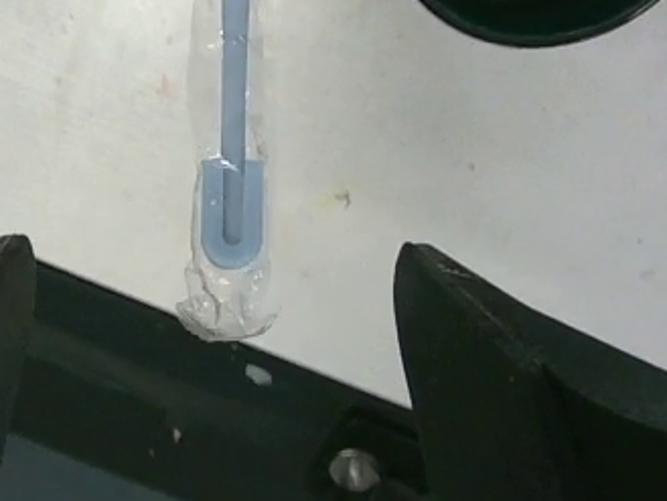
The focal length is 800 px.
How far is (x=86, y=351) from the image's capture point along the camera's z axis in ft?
1.500

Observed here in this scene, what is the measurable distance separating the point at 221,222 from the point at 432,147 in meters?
0.196

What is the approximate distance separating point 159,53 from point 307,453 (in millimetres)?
256

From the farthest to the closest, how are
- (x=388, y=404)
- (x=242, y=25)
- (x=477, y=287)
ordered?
(x=388, y=404)
(x=242, y=25)
(x=477, y=287)

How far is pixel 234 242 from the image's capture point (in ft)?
0.648

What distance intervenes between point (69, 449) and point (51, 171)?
0.648ft

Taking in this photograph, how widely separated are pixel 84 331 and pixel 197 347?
66 mm

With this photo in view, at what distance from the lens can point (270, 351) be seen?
0.450m

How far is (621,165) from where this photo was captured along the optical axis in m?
0.376

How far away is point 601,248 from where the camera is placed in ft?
1.315

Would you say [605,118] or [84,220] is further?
[84,220]

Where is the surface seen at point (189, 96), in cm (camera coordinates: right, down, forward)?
(-6.8, -7.2, 36.7)

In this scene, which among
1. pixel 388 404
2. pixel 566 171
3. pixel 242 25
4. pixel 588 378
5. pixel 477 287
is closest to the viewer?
pixel 588 378

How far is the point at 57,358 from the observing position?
46.0cm

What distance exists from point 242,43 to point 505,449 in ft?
0.457

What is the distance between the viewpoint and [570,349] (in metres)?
0.096

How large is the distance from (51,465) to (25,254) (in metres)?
0.418

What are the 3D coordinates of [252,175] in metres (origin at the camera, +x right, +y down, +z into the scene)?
(-0.021, -0.019, 0.200)

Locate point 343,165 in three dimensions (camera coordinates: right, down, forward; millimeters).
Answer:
(4, -41, 383)

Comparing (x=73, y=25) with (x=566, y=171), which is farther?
(x=566, y=171)

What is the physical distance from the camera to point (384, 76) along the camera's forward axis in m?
0.357

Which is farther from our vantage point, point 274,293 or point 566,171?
point 274,293

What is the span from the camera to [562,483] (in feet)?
0.267
